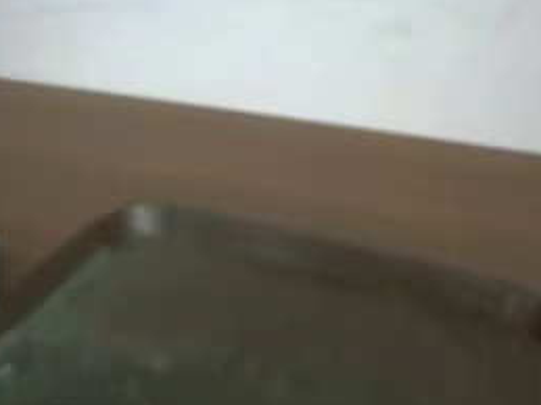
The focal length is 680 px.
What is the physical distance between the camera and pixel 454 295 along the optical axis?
41.6cm

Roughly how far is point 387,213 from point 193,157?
0.17 m

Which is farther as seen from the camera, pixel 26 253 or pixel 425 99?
pixel 425 99

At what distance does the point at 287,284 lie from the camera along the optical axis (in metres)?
0.42

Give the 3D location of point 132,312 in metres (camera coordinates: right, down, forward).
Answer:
(-0.079, 0.063, 0.393)

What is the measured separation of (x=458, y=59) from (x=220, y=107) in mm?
233

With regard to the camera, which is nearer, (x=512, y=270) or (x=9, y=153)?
(x=512, y=270)

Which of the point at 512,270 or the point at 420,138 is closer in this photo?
the point at 512,270

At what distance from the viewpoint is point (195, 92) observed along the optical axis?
2.218ft

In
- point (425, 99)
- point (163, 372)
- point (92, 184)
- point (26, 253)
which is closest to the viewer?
point (163, 372)

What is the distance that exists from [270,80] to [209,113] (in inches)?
2.66

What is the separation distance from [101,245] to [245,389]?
0.16m

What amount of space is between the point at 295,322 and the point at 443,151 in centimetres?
27.9

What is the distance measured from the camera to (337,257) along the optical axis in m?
0.45

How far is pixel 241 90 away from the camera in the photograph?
2.172 ft

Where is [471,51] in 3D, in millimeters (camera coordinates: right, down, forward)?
(174, -132, 584)

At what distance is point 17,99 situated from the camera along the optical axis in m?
0.68

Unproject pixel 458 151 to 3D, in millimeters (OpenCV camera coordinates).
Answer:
(168, -46, 604)

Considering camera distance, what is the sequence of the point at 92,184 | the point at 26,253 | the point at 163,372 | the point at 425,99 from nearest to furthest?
the point at 163,372
the point at 26,253
the point at 92,184
the point at 425,99

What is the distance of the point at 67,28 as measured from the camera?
683 millimetres

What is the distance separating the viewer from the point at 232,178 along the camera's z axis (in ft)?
1.79

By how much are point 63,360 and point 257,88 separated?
1.213 feet

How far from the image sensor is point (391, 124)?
25.00 inches
